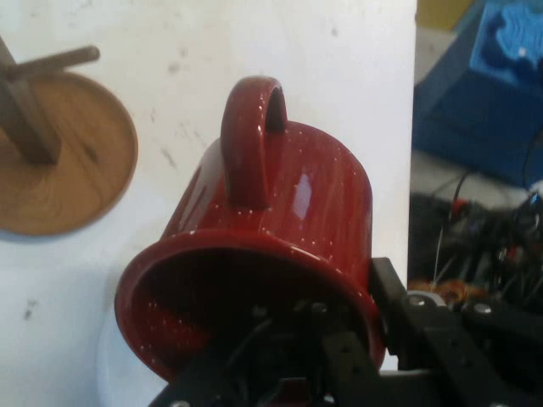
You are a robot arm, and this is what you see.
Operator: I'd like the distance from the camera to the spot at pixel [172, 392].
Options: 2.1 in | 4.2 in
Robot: 4.2 in
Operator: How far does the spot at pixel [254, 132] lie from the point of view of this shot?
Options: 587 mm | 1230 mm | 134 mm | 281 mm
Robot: 134 mm
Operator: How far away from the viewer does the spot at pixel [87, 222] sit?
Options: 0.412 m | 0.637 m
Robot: 0.412 m
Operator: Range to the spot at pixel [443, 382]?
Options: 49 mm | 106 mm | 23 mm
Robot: 106 mm
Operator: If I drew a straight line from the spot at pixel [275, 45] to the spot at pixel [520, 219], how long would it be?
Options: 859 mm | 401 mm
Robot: 859 mm
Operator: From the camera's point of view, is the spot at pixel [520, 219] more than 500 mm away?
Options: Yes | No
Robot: Yes
